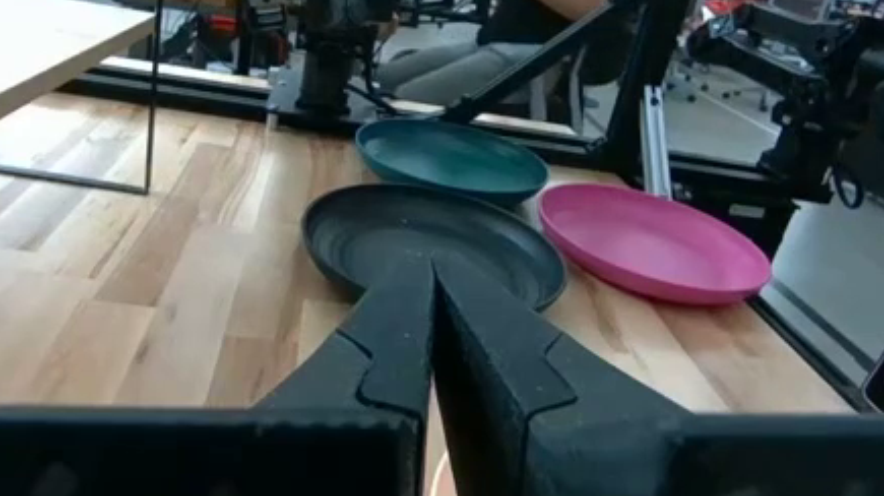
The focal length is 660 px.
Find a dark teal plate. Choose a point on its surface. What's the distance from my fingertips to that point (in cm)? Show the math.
Where the fingertips would meet: at (437, 280), depth: about 11.0 cm
Dark teal plate: at (446, 157), depth: about 70.8 cm
Ahead = object depth - fingertip depth = 70.8 - 11.0 = 59.8 cm
Right of the fingertips: about 6.5 cm
Down from the fingertips: about -2.8 cm
Total distance = sqrt(ahead^2 + right^2 + down^2) = sqrt(59.8^2 + 6.5^2 + (-2.8)^2) = 60.2 cm
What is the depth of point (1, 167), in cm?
54.0
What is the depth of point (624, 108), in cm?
78.9
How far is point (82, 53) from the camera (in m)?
0.365
